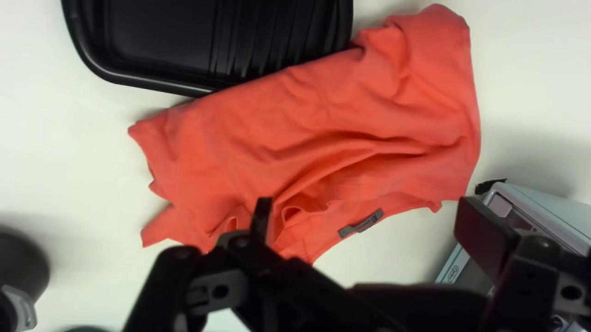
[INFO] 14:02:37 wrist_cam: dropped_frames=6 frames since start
**From where this photo was taken, how far away is pixel (68, 49)? Measure in millimeters.**
329 mm

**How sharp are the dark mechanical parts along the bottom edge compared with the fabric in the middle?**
The dark parts along the bottom look blurrier than the fabric.

**Can you tell how far pixel (305, 50) is from the camera? Measure in millimeters.**
351 mm

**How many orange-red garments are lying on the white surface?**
Just one

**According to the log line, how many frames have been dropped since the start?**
The log reports 6 dropped frames since the start.

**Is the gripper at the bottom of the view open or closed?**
It's open

**What's the range from the camera to pixel (336, 308)? Measure in millimeters.**
79 mm

**Camera-to-spot at pixel (69, 151) range? Measure in millimeters.**
372 mm

